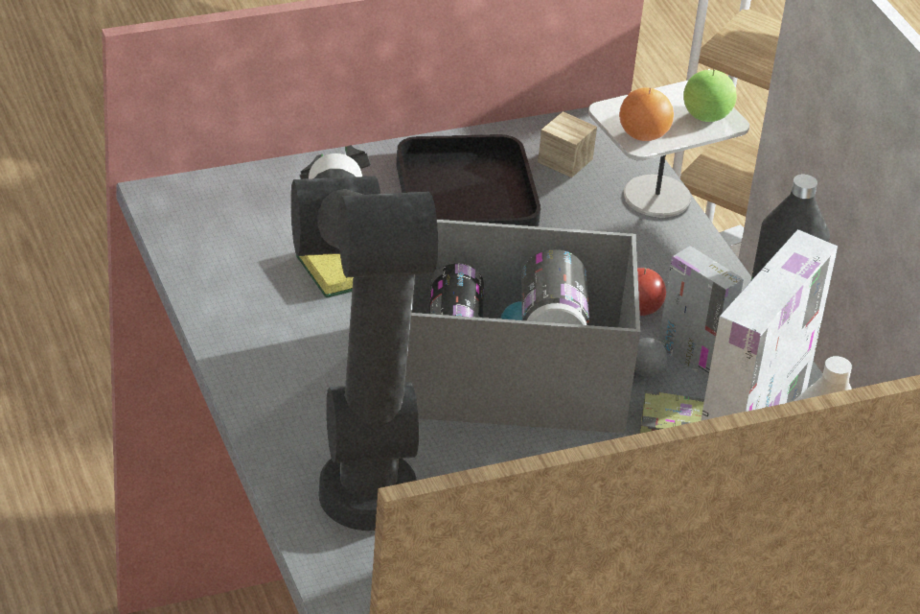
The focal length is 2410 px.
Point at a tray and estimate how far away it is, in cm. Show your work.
Location: (471, 177)
Opposite edges: (400, 180), (533, 180)
Size in pixels = 533 - 400 = 133 px
Physical size ≈ 19.5 cm
Depth = focal length * physical size / size in pixels = 2410 * 19.5 / 133 = 353.3 cm
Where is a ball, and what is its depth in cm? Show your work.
Location: (650, 357)
Opposite edges: (649, 376), (654, 339)
Size in pixels = sqrt((654 - 649)^2 + (376 - 339)^2) = 37 px
Physical size ≈ 4.9 cm
Depth = focal length * physical size / size in pixels = 2410 * 4.9 / 37 = 319.2 cm
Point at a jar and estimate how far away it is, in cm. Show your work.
Location: (555, 289)
Opposite edges: (521, 287), (586, 287)
Size in pixels = 586 - 521 = 65 px
Physical size ≈ 8.3 cm
Depth = focal length * physical size / size in pixels = 2410 * 8.3 / 65 = 307.7 cm
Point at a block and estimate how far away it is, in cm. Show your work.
Location: (566, 144)
Opposite edges: (541, 133), (592, 155)
Size in pixels = sqrt((592 - 541)^2 + (155 - 133)^2) = 56 px
Physical size ≈ 8.5 cm
Depth = focal length * physical size / size in pixels = 2410 * 8.5 / 56 = 365.8 cm
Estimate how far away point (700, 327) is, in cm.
315.8
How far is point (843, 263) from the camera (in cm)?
367.4
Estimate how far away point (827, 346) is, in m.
3.773
